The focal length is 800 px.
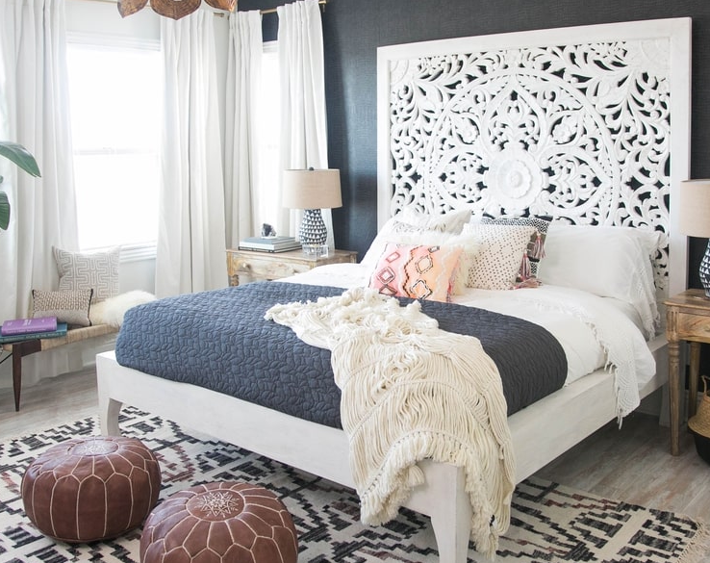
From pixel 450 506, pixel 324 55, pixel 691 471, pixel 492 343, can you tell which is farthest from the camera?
pixel 324 55

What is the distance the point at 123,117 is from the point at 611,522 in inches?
159

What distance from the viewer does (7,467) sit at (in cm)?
357

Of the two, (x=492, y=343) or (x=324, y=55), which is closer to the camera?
(x=492, y=343)

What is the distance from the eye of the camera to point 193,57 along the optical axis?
5.51 meters

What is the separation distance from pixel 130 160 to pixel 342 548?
3.55 meters

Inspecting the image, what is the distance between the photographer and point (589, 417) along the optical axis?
322 centimetres

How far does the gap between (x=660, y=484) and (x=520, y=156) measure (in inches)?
76.4

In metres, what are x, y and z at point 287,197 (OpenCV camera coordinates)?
(-0.43, -0.53, 5.07)

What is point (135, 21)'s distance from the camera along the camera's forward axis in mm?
5314

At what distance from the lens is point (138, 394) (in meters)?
3.56

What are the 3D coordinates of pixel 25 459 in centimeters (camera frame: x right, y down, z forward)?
(-152, 82, 365)

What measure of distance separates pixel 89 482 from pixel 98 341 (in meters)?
2.54

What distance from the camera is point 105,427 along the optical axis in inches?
148

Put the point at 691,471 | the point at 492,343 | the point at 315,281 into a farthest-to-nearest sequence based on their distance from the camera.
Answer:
the point at 315,281 → the point at 691,471 → the point at 492,343

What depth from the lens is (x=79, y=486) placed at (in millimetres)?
2747

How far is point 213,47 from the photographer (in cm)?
563

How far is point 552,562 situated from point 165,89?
4.03 metres

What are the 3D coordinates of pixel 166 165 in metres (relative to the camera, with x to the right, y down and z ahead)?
(-1.30, -0.80, 5.47)

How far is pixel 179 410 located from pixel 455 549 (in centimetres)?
144

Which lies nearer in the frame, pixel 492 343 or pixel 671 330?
pixel 492 343

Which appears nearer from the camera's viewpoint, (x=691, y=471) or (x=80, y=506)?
(x=80, y=506)

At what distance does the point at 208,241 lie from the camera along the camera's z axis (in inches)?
228
